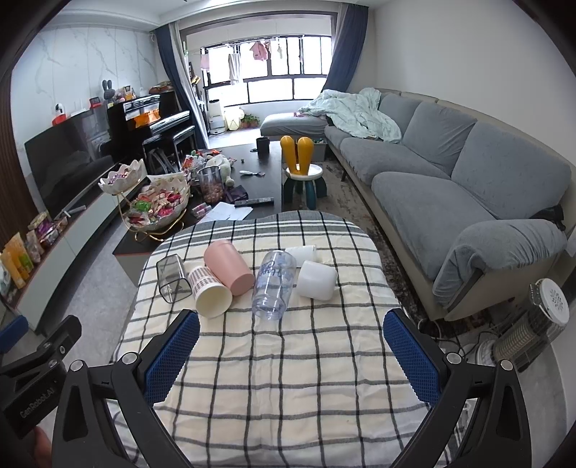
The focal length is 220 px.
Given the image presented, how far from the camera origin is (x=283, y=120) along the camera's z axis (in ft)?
7.40

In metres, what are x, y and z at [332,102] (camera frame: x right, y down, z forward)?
(0.484, -1.697, 2.148)

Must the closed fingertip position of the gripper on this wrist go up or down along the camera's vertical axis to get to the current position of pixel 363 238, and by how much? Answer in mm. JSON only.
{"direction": "up", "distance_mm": 59}

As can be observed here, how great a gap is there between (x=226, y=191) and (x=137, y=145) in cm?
182.3

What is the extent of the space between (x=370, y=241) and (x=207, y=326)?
1.367 ft

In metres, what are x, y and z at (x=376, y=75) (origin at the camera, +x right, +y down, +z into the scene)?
(1.240, -2.529, 2.335)

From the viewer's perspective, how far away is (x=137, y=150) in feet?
5.98

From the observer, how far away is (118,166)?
5.597ft

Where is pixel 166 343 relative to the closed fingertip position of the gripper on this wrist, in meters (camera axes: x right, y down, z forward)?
(-0.053, 0.003, -0.054)

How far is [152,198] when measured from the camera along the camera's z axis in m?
0.77

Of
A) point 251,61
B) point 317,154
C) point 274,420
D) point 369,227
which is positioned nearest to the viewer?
point 274,420

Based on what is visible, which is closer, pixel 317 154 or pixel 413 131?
pixel 413 131

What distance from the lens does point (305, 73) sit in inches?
138.12

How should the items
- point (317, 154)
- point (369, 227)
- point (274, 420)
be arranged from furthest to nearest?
point (317, 154)
point (369, 227)
point (274, 420)

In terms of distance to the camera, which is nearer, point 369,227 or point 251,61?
point 369,227

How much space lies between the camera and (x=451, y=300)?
0.55 metres

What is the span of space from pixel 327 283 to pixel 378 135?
1.77m

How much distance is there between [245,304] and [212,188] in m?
0.61

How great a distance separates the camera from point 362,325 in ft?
1.19

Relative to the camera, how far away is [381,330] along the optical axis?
13.85 inches

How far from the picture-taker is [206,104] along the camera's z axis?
11.931 ft

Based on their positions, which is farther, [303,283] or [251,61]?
[251,61]

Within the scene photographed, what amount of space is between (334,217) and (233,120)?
4.44 m

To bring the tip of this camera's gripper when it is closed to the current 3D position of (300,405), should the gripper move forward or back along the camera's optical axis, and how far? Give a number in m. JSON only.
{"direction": "forward", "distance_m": 0.138}

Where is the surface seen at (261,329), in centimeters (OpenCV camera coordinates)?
(-5.1, 14.4, 37.0)

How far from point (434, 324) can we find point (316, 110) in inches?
95.67

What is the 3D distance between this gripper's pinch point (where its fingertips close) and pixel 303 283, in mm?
264
